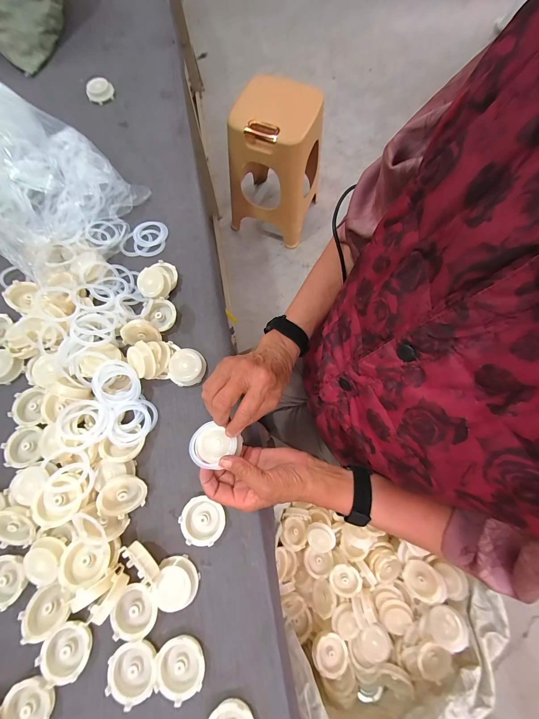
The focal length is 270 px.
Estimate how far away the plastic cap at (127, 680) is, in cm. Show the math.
Opposite edges: (128, 642), (127, 711)
True size ≈ 8.4 cm
Apparent size = √((128 − 127)² + (711 − 642)²) = 69 px
Depth = focal length × true size ÷ apparent size = 270 × 8.4 ÷ 69 = 32.9 cm
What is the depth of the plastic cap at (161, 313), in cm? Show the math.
Opposite edges: (146, 302), (174, 324)
True size ≈ 6.0 cm
Apparent size = √((174 − 146)² + (324 − 302)²) = 36 px
Depth = focal length × true size ÷ apparent size = 270 × 6.0 ÷ 36 = 45.0 cm
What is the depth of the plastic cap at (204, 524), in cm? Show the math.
Opposite edges: (201, 495), (201, 547)
True size ≈ 6.9 cm
Apparent size = 547 − 495 = 52 px
Depth = focal length × true size ÷ apparent size = 270 × 6.9 ÷ 52 = 35.8 cm
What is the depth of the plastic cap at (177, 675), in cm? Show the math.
Opposite edges: (180, 636), (180, 706)
True size ≈ 8.5 cm
Apparent size = 706 − 636 = 70 px
Depth = focal length × true size ÷ apparent size = 270 × 8.5 ÷ 70 = 32.8 cm
